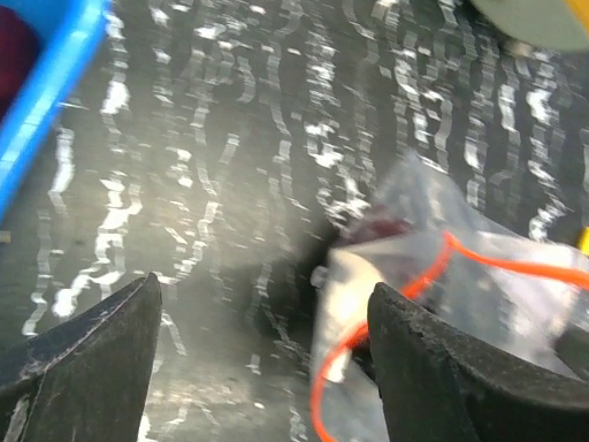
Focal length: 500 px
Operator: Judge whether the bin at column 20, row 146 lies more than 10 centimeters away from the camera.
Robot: yes
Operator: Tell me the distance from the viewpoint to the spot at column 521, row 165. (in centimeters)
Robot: 57.8 centimeters
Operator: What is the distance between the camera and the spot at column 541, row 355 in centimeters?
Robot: 22.8 centimeters
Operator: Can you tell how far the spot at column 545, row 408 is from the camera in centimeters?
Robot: 5.7 centimeters
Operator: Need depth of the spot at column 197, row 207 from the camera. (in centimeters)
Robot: 40.5 centimeters
